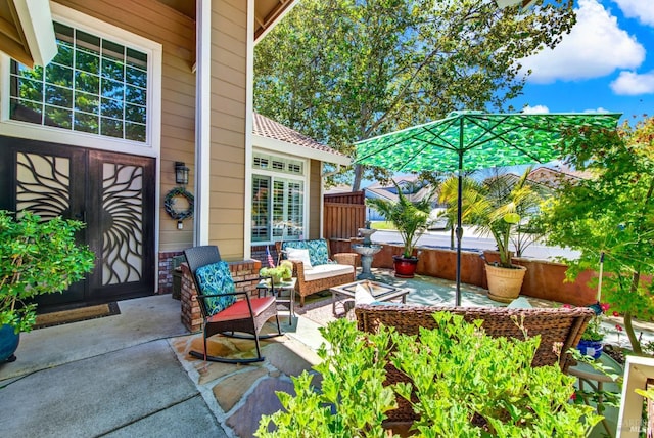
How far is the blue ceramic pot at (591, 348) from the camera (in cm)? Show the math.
Endpoints: (576, 348), (602, 348)
Physical span ≈ 19.5 cm
Span in the image = 602 − 576 = 26 px
Focal length ≈ 280 px
Depth = focal length × physical span / span in the image = 280 × 19.5 / 26 = 210.0 cm
